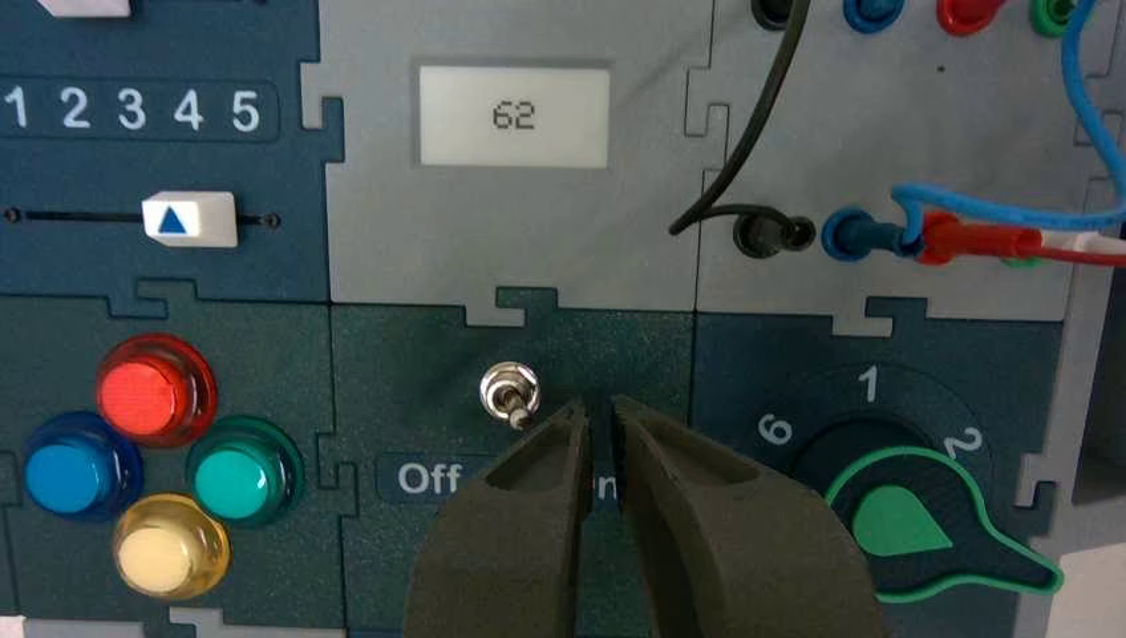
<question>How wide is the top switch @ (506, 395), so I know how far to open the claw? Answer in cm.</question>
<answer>1.7 cm.</answer>
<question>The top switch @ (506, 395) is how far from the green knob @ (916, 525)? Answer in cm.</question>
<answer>10.9 cm.</answer>
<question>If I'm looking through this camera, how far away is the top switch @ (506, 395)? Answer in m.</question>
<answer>0.159 m.</answer>
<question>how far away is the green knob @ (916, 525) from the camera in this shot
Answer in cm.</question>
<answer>14.1 cm.</answer>
